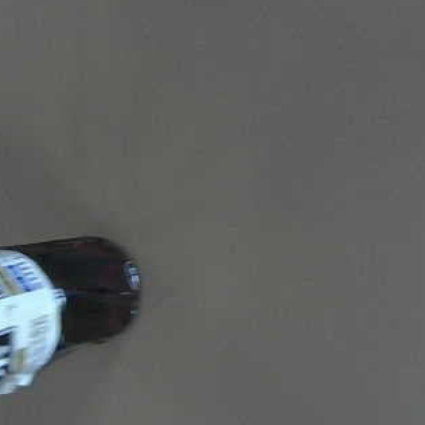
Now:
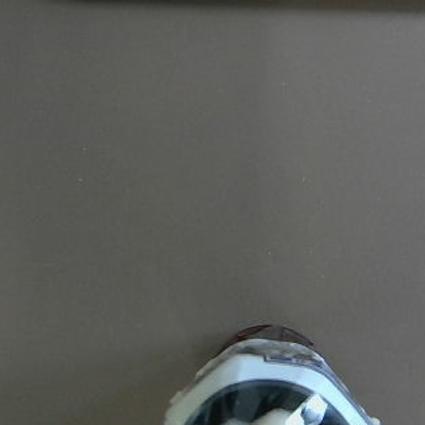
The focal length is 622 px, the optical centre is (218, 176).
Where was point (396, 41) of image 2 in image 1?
out of view
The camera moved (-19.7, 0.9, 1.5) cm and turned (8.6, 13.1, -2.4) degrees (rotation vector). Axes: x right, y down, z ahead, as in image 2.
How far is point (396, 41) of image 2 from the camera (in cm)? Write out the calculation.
Same point in image 1: out of view, so can't triangulate
Depth ≈ 35.9 cm
